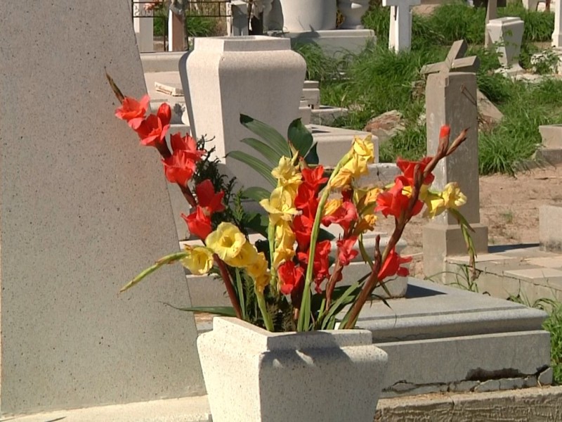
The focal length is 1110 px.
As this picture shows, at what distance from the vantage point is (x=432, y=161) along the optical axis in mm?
2350

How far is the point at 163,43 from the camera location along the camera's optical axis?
19.2 m

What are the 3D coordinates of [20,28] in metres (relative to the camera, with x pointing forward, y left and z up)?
(2.69, 0.63, 0.44)

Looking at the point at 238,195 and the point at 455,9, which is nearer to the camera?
the point at 238,195

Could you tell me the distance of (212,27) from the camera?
20.2 metres

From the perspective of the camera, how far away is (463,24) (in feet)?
69.0

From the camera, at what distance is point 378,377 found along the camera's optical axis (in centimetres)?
246

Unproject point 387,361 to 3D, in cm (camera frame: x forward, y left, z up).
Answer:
(247, -24, -33)

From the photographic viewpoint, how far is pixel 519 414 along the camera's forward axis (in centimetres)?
391

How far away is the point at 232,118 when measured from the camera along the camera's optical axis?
512 centimetres

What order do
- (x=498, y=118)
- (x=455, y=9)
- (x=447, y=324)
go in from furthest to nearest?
(x=455, y=9) → (x=498, y=118) → (x=447, y=324)

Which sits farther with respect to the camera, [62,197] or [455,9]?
[455,9]

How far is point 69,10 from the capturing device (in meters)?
2.73

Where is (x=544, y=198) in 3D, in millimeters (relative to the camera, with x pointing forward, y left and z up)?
(9398, -2237, 105)

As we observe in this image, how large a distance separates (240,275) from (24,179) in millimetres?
577

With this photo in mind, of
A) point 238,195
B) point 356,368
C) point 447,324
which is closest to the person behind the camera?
point 356,368

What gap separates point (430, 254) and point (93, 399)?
4377mm

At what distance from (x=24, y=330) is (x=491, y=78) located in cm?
1150

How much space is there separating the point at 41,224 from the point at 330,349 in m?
0.80

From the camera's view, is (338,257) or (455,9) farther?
(455,9)

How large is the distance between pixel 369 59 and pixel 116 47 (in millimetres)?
12076

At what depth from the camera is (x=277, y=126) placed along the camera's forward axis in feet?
16.9

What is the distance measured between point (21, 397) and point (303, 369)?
784 mm
